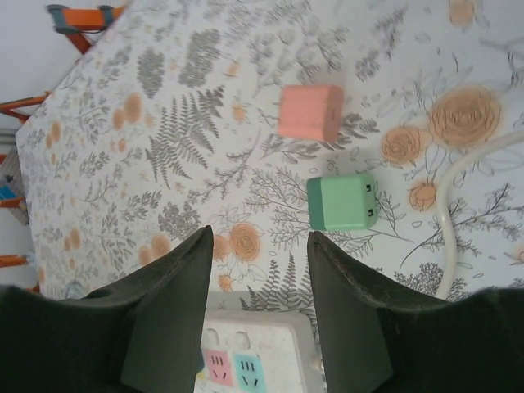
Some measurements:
If each object's y is its pixel distance from the top edge of the image, which is farther from zero, the white power strip seen at (257, 352) or the teal plug seen at (341, 201)?
Answer:
The white power strip.
From the camera's angle, does the white power strip seen at (257, 352) head right if it's pushed away from the teal plug seen at (341, 201)?
Answer:
No.
In image terms, which way, left or right, should the gripper shift to go from the teal plug seen at (341, 201) over to the white power strip seen at (257, 352)?
Answer:
Left.
